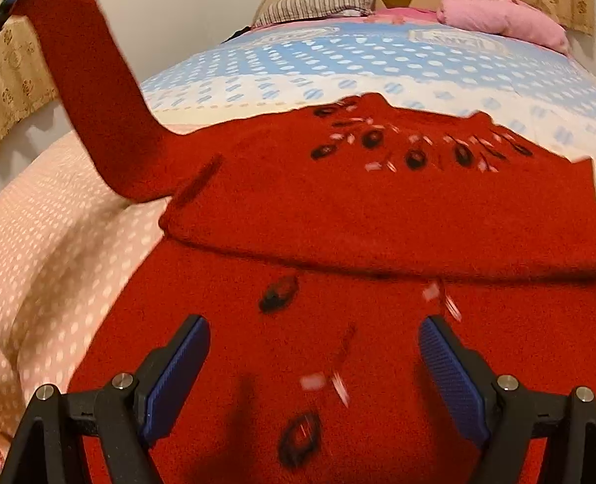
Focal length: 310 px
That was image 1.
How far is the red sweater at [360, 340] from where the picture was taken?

15.4 cm

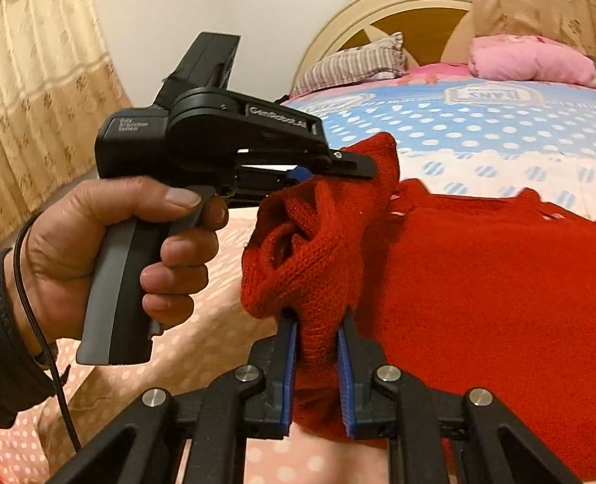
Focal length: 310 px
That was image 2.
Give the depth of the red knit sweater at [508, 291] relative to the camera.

17.2 cm

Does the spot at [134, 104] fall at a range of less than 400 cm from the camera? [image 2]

Yep

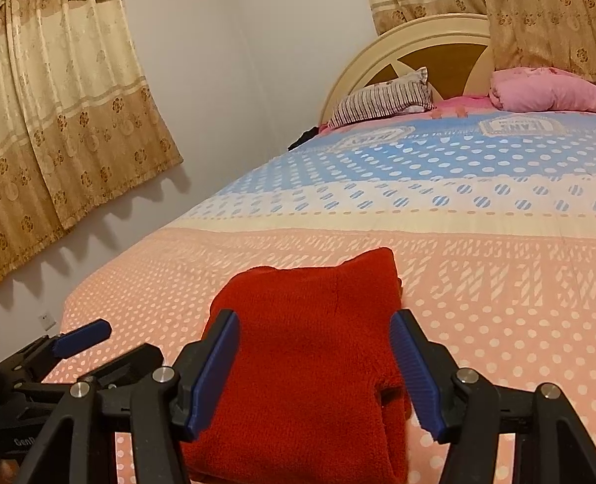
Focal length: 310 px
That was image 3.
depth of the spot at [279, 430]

16.5 cm

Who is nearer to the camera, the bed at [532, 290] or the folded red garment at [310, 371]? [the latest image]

The folded red garment

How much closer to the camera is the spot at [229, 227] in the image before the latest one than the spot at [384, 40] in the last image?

110.5 cm

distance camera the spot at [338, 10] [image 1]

116.6 cm

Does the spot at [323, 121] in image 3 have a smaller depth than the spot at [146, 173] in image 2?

Nope

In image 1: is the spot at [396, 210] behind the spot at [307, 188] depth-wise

Nope

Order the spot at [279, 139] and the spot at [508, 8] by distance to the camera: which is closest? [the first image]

The spot at [279, 139]

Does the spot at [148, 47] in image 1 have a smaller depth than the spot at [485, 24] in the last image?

Nope

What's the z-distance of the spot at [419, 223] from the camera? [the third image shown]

45.0 cm

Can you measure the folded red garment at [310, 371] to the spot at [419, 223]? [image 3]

32.9 cm

